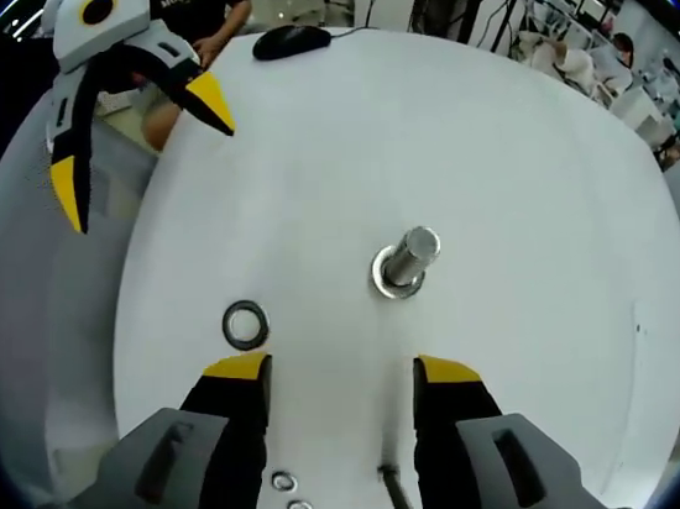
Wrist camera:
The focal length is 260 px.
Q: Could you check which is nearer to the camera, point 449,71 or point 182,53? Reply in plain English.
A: Between point 449,71 and point 182,53, the one closer to the camera is point 182,53.
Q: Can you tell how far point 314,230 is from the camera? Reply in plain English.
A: The camera is separated from point 314,230 by 19.2 centimeters.
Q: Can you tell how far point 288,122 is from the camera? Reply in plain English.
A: The depth at point 288,122 is 22.8 centimeters.
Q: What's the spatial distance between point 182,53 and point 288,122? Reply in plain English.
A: Straight-line distance, point 182,53 to point 288,122: 12.6 centimeters.
